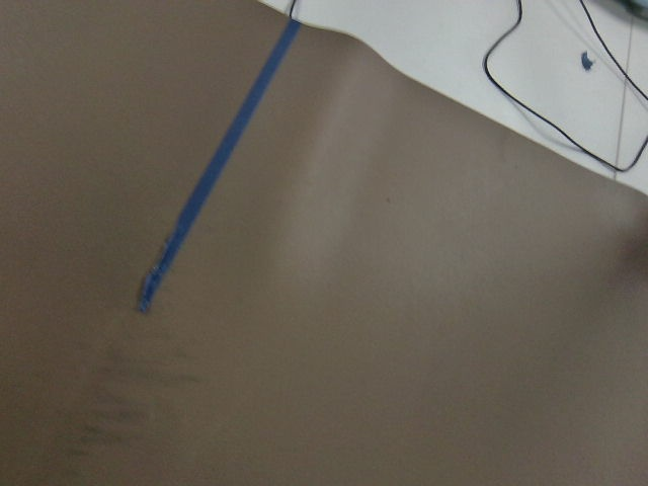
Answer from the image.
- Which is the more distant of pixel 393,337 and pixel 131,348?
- Pixel 393,337 is farther.
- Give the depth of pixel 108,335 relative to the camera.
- Pixel 108,335 sits about 26.8 cm away.
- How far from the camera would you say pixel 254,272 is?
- Looks like 30.2 cm.
